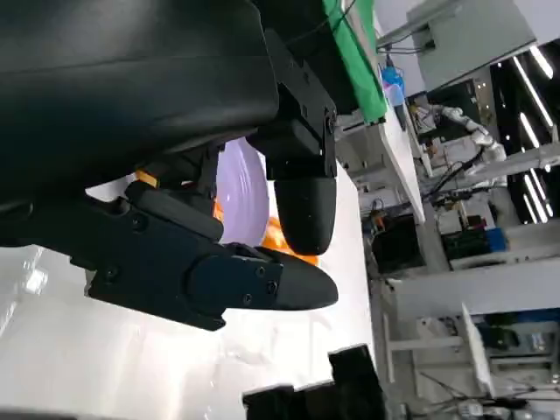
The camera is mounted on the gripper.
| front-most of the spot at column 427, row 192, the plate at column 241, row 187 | the plate at column 241, row 187 |
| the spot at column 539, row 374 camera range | 3.8 m |
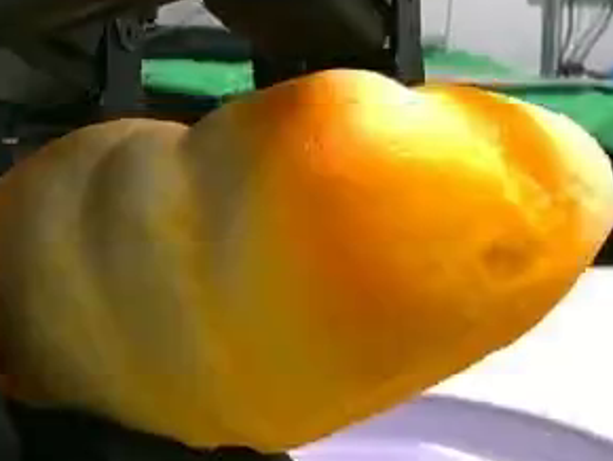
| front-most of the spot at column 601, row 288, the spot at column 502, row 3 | the spot at column 601, row 288 |
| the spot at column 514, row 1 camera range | 2.1 m |
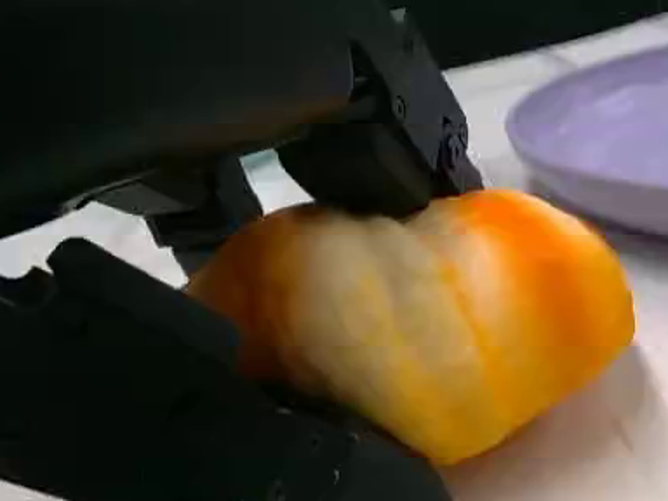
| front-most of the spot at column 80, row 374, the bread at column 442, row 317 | the spot at column 80, row 374 |
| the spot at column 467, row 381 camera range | 0.1 m |
